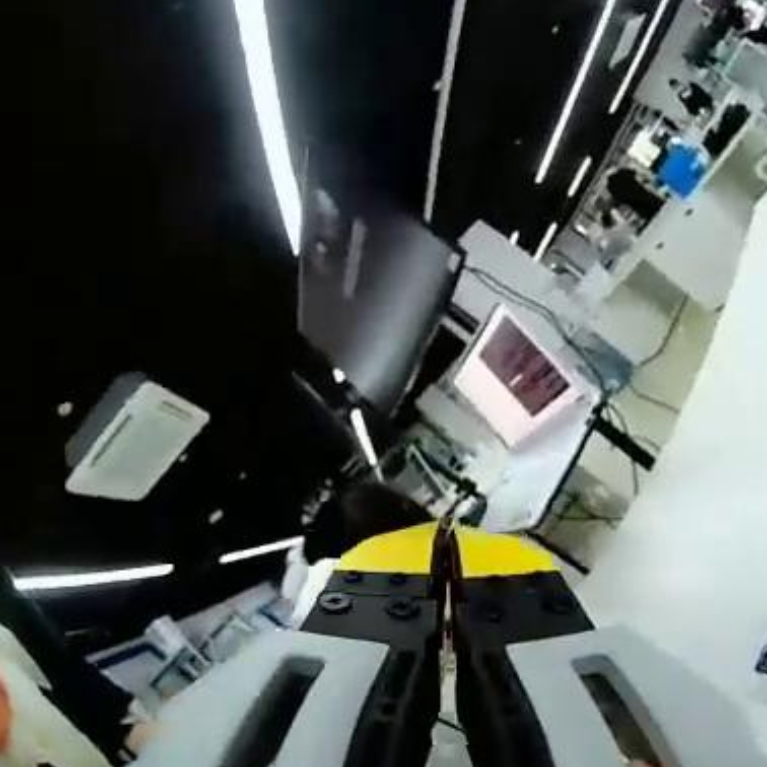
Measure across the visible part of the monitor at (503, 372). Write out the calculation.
True size ≈ 21.1 cm
Opposite edges: (475, 344), (550, 418)
Apparent size = √((550 − 475)² + (418 − 344)²) = 105 px
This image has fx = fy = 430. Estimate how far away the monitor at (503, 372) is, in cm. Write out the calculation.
Depth = focal length × true size ÷ apparent size = 430 × 21.1 ÷ 105 = 86.4 cm
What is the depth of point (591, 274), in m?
3.709
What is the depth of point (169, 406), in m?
2.325
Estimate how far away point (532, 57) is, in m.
3.486
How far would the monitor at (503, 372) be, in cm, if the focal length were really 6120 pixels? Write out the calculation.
Depth = focal length × true size ÷ apparent size = 6120 × 21.1 ÷ 105 = 1229.8 cm
